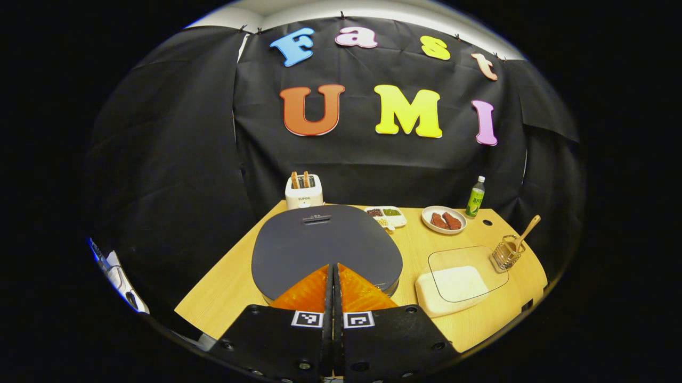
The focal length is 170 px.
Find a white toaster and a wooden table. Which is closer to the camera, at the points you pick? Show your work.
White toaster: pixel (303, 192), depth ≈ 54.3 cm
Wooden table: pixel (224, 289), depth ≈ 27.2 cm
Comparison: 27.2 < 54.3
Answer: wooden table
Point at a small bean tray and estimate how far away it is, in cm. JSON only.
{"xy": [388, 214], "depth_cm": 66.2}
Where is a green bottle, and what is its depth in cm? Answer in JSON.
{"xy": [475, 190], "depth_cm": 52.9}
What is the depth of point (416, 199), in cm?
79.9
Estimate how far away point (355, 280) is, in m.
0.11
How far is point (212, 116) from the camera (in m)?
0.59
